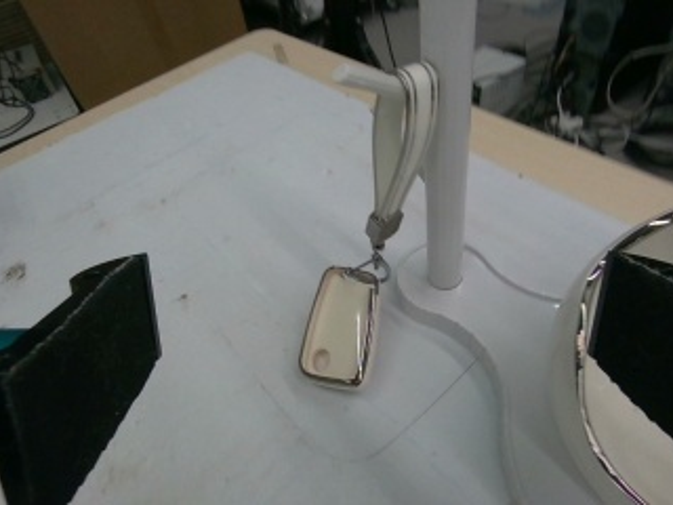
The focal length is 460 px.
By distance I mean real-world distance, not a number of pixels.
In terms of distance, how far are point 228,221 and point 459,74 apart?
22.7cm

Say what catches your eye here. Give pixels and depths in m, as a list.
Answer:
- white post stand (446, 135): 0.198 m

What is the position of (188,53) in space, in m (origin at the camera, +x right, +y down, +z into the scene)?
(-0.562, -0.753, 1.708)

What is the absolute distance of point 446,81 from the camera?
7.16 inches

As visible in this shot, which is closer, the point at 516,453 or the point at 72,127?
the point at 516,453

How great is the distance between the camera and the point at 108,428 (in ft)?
0.233

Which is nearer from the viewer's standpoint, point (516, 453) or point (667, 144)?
point (516, 453)

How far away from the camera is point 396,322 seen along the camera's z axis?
27.5 centimetres

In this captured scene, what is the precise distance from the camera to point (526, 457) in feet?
0.671

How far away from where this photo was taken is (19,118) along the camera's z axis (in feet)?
5.832

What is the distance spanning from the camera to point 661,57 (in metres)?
1.358

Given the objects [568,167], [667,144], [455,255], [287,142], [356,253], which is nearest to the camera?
[455,255]

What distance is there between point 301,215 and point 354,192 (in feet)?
0.150

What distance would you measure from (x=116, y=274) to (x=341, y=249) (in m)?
0.248

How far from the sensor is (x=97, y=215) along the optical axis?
0.389m

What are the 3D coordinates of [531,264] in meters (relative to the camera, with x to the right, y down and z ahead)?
(0.119, 0.007, 0.284)

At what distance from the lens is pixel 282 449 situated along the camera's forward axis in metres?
0.234

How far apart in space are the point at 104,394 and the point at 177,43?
1.874 m
